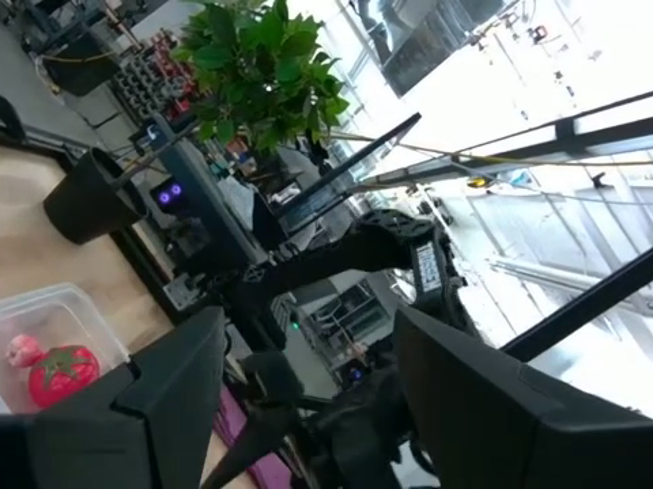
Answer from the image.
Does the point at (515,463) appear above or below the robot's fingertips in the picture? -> below
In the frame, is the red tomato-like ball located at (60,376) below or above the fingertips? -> below
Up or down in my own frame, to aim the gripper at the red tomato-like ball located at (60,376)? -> down
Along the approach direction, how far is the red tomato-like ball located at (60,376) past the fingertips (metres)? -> 0.21
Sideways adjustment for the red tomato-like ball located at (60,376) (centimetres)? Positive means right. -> -18
